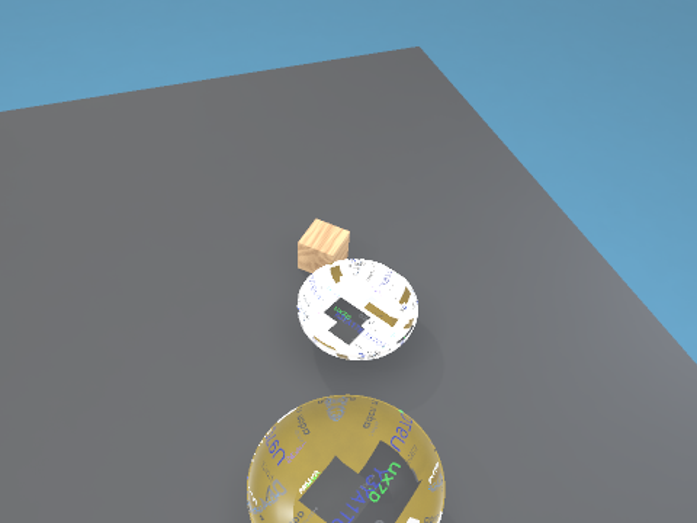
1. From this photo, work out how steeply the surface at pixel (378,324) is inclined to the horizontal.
0 degrees
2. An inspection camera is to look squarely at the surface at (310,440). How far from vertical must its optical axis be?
46 degrees
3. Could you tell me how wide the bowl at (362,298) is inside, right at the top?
11 centimeters
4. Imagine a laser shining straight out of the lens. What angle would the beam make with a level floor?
48 degrees
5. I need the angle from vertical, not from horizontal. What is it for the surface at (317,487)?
90 degrees
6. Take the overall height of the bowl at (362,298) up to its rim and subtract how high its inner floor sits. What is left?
3 centimeters
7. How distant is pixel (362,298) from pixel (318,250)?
7 centimeters
